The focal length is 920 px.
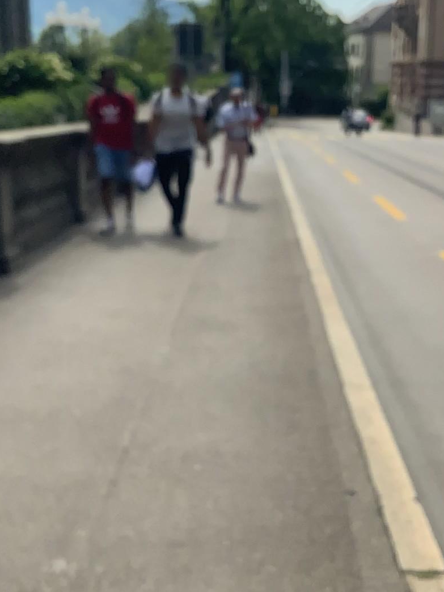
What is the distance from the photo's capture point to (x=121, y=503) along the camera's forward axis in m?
3.17

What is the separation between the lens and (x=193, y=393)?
4.25m

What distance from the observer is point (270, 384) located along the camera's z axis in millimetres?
4403

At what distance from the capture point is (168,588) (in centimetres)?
264

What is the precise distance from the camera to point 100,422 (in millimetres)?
3865

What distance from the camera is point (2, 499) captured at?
318 centimetres

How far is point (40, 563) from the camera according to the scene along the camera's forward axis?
2.78 metres

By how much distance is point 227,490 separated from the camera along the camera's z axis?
10.7 feet

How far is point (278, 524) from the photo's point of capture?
3.02m
